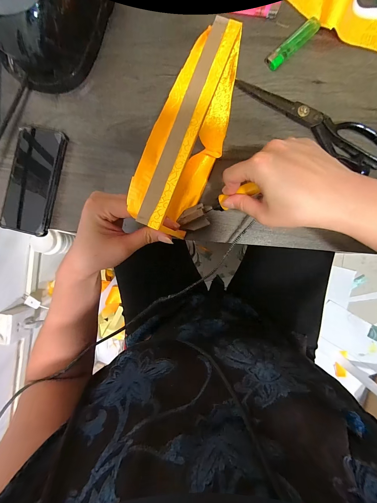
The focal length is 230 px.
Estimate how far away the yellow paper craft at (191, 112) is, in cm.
26.2
